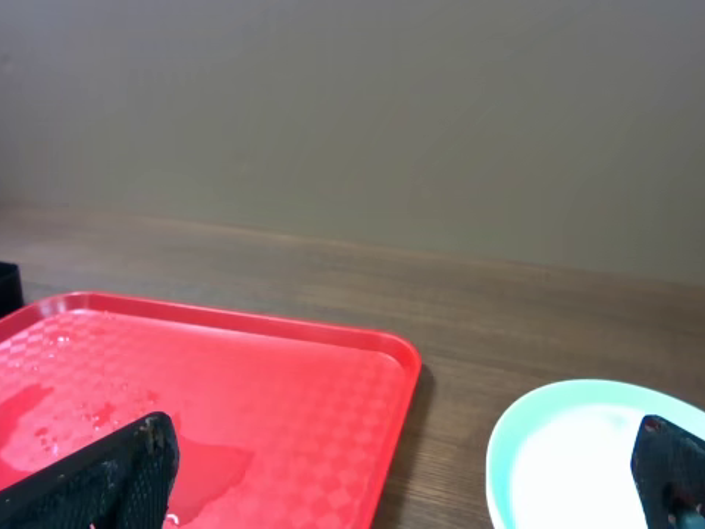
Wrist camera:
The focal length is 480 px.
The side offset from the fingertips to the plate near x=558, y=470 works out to ten centimetres to the right.
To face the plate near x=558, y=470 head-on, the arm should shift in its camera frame down.
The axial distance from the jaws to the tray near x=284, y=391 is twenty-three centimetres.
